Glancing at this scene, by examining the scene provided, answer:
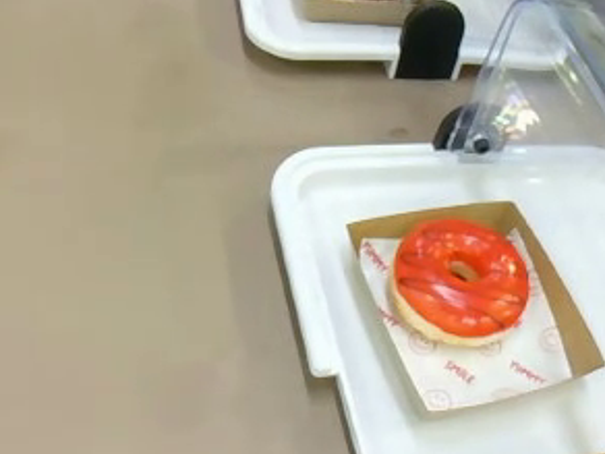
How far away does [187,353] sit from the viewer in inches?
17.68

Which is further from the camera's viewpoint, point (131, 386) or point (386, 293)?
point (386, 293)

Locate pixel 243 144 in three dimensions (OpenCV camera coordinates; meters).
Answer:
(-0.046, -0.064, 0.572)

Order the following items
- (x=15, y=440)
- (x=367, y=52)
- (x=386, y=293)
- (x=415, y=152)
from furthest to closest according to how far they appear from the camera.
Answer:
(x=367, y=52), (x=415, y=152), (x=386, y=293), (x=15, y=440)

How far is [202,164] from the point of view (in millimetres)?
552

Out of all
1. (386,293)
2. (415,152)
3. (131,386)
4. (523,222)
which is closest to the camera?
(131,386)

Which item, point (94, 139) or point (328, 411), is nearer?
point (328, 411)

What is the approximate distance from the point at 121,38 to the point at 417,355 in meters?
0.390

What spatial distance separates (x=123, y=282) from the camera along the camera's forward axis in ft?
1.567

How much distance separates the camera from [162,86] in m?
0.606

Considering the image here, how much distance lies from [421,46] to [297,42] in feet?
0.345

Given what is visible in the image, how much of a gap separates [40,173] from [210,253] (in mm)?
147

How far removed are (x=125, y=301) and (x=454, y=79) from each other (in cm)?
35.8

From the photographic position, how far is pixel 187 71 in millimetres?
620

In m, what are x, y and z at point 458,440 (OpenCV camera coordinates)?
(0.091, 0.126, 0.423)

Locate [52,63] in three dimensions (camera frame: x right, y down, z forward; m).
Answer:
(-0.215, -0.143, 0.614)

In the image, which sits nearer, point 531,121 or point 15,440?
point 15,440

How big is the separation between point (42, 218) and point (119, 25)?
23.0cm

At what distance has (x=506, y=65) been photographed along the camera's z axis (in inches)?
19.07

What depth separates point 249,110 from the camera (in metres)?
0.598

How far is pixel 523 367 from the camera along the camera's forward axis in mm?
459

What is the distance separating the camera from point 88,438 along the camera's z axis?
0.406 metres

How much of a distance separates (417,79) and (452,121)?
0.429ft
